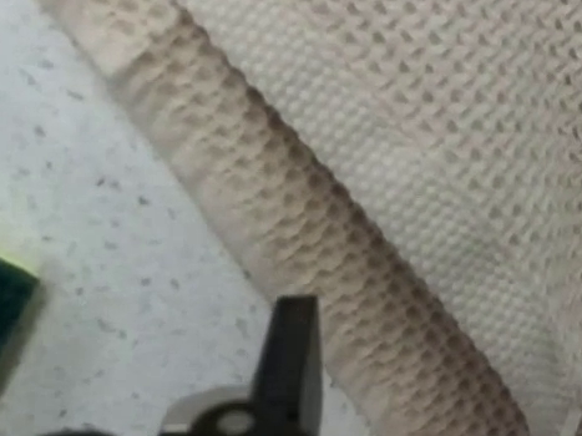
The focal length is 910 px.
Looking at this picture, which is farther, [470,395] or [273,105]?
[470,395]

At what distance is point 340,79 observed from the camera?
0.191m

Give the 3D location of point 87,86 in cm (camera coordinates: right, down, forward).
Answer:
(-4.3, -2.8, 20.0)

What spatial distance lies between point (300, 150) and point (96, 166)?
4.5cm

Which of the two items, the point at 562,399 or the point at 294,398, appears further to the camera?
the point at 562,399

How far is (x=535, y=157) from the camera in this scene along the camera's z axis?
20.0cm

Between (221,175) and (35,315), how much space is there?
0.052m

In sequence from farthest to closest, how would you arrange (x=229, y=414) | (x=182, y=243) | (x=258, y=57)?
(x=182, y=243)
(x=258, y=57)
(x=229, y=414)

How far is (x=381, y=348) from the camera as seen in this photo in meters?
0.222

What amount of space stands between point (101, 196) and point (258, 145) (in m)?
0.036

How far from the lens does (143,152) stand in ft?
0.672

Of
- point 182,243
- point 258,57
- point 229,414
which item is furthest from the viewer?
point 182,243

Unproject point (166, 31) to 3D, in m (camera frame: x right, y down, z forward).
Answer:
(-0.026, -0.039, 0.195)

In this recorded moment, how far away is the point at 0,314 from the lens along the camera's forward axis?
7.57 inches

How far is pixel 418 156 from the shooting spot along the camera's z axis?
19.2 cm

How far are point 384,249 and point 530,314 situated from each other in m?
0.039

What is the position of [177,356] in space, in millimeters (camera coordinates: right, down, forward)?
(-26, 33, 218)

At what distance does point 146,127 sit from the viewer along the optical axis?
201mm

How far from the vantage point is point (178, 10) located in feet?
0.639

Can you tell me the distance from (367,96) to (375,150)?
0.011 metres

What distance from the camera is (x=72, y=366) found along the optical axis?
0.215 meters

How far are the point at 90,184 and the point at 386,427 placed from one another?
93 mm
